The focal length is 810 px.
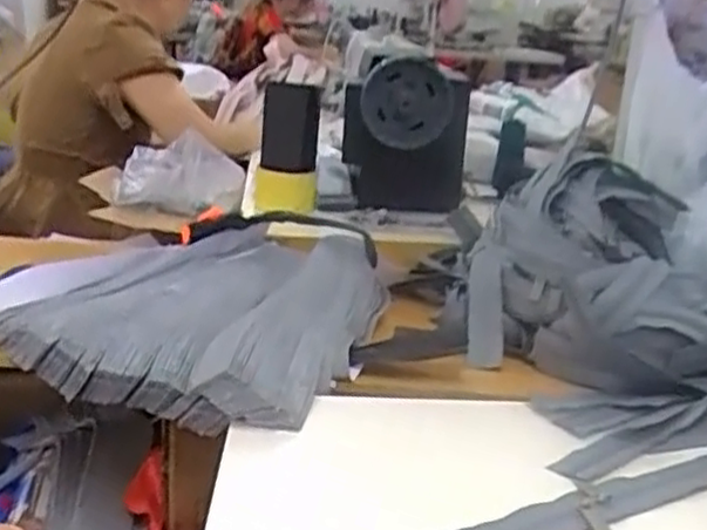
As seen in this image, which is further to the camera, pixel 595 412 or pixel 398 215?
pixel 398 215

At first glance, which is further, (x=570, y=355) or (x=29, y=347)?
(x=570, y=355)

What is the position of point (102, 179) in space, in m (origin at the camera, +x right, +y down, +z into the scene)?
(-0.361, -0.123, 1.190)

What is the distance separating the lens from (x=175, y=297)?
0.73 meters

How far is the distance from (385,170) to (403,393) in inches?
18.14

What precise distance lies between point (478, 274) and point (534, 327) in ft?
0.30

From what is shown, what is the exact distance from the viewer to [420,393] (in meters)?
0.64

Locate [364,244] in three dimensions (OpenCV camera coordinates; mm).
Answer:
(11, -21, 832)

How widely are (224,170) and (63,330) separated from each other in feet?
1.96

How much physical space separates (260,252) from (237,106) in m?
1.13

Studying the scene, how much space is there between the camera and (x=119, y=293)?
71.0cm

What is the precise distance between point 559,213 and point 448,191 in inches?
12.87

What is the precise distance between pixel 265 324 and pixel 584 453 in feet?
0.83

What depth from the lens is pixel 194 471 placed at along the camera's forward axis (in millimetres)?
637

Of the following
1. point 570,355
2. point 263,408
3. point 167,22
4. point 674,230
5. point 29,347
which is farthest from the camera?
point 167,22

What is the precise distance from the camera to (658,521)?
0.49 meters

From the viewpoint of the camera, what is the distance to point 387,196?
1.07 meters

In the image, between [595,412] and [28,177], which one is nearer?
[595,412]

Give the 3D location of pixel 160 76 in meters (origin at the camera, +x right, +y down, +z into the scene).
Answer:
(-0.304, -0.296, 1.297)

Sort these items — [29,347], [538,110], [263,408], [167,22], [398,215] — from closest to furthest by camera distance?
1. [263,408]
2. [29,347]
3. [398,215]
4. [167,22]
5. [538,110]

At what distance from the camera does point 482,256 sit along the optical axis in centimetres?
77.9

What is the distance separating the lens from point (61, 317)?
0.64 meters

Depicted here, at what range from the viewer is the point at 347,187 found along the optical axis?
1.12m
